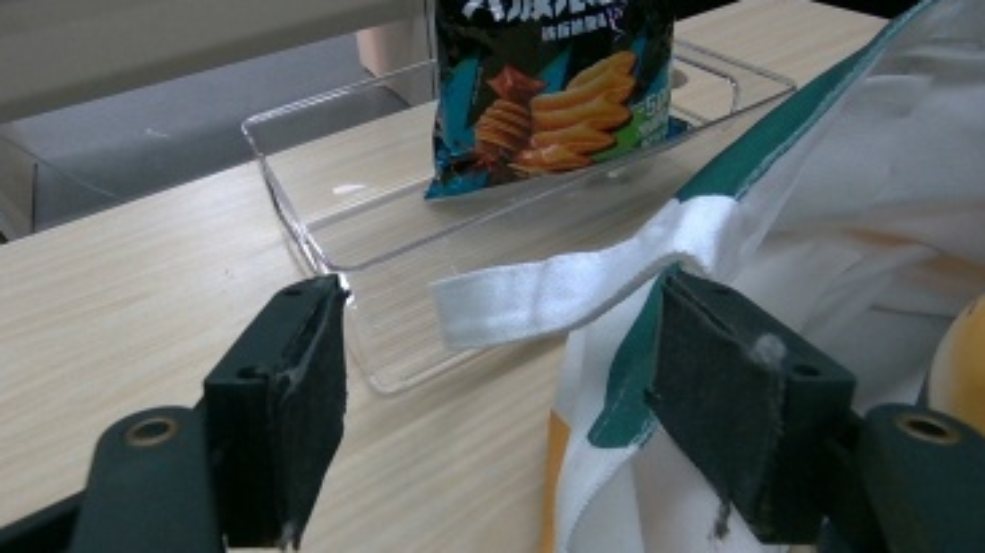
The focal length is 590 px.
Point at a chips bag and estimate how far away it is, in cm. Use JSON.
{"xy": [556, 17], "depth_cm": 28.9}
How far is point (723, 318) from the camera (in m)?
0.08
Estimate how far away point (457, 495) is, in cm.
23.3
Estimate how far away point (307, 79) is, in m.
2.10
